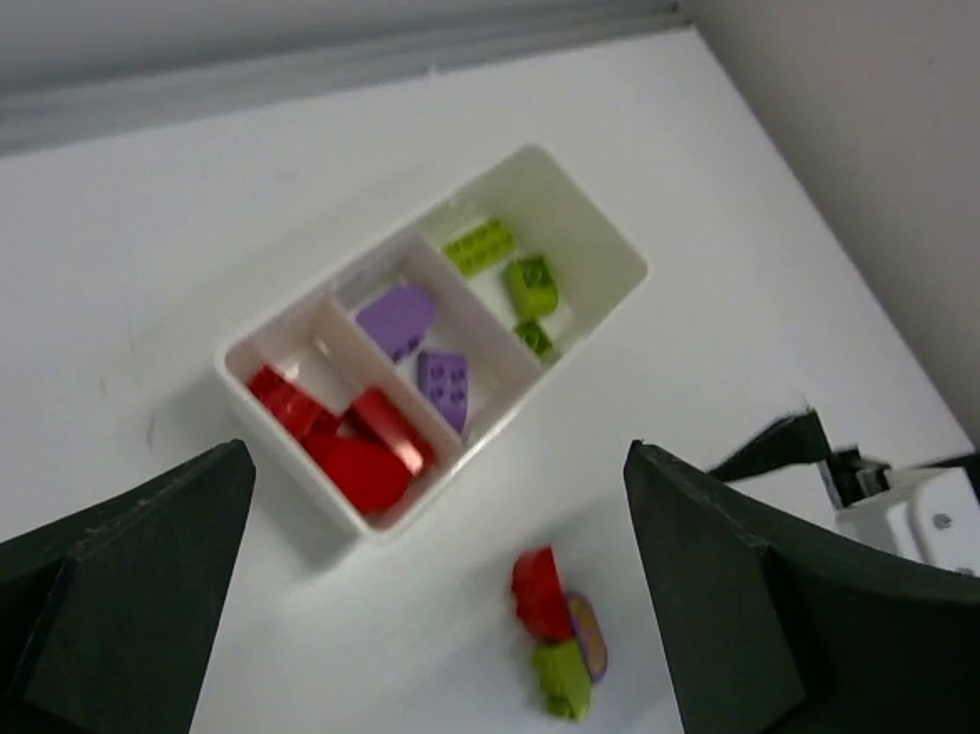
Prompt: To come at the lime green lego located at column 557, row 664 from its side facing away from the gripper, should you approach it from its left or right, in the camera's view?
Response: right

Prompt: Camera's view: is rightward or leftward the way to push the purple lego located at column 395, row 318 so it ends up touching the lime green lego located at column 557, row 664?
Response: rightward

